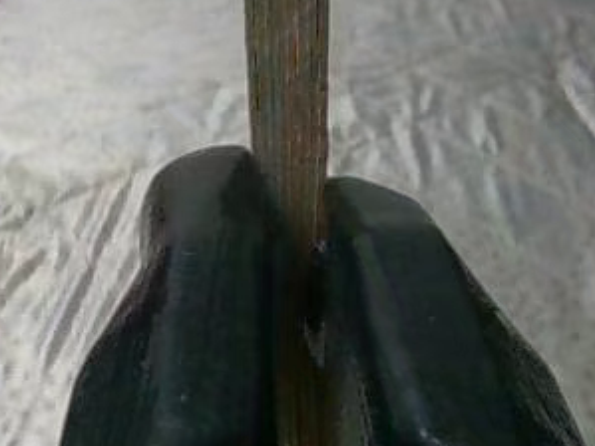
Question: Point (313, 2) or point (8, 118), farther from camera?
(1) point (8, 118) (2) point (313, 2)
Answer: 1

Question: I'd like the distance from the camera to point (534, 212).
(1) 74.0 cm (2) 48.9 cm
Answer: 1

Question: depth from camera for point (464, 122)
(1) 49.5 cm (2) 85.5 cm
Answer: 2

Question: Distance of point (544, 329) from the lens?
(1) 63.2 cm (2) 40.2 cm
Answer: 1

Question: Can you tell how far point (162, 122) is from the camera?
(1) 581.7 cm (2) 84.6 cm (3) 305.9 cm (4) 160.9 cm
Answer: 2

